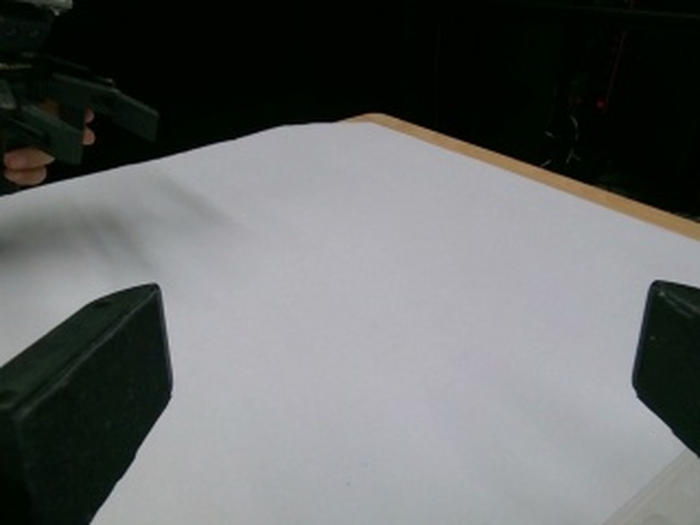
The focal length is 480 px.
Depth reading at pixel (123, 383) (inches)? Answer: 2.9in
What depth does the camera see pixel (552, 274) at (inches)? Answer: 14.2in
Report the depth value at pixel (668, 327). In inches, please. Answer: 3.2in
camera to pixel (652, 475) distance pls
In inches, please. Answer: 8.8in
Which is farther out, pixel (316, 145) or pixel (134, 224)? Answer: pixel (316, 145)
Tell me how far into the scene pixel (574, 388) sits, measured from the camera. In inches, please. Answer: 10.6in
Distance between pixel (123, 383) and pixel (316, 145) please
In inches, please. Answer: 21.6in
